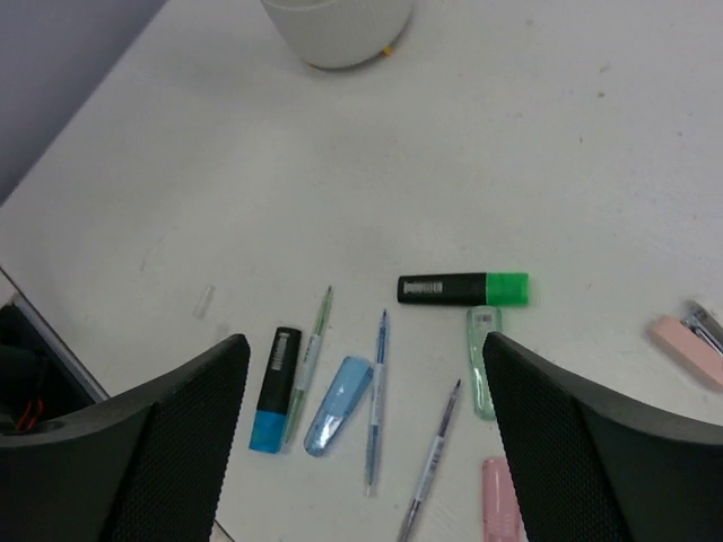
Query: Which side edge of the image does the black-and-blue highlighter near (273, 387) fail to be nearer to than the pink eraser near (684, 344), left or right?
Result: Right
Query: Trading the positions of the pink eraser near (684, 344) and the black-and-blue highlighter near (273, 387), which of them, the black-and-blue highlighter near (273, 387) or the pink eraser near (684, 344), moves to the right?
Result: The black-and-blue highlighter
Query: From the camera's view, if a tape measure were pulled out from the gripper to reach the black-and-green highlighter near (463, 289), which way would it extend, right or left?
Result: Right
